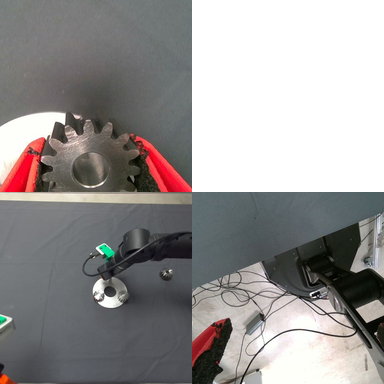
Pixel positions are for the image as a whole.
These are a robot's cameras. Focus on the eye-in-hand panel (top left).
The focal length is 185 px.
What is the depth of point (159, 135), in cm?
13.5
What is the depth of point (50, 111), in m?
0.13
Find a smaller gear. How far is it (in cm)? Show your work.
Pixel: (59, 159)
Endpoints: (42, 153), (131, 176)
Span in the image = sqrt((131 - 42)^2 + (176 - 153)^2) = 92 px
True span ≈ 3.9 cm
Depth = focal length * true span / span in the image = 185 * 3.9 / 92 = 7.8 cm
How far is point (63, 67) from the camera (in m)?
0.13
